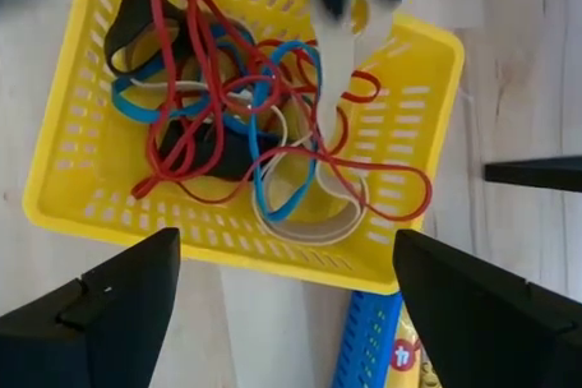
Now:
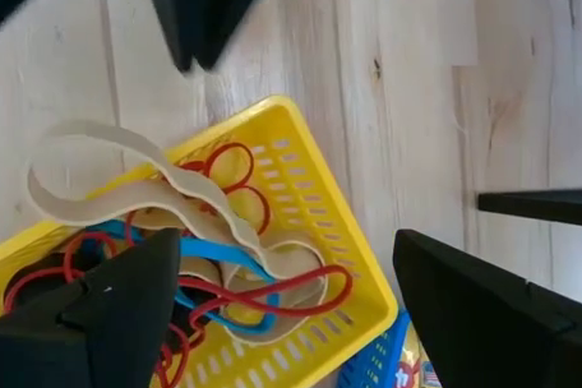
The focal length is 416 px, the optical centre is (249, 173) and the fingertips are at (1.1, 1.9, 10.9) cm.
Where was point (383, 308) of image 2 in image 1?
[386, 274]
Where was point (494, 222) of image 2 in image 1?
[502, 193]
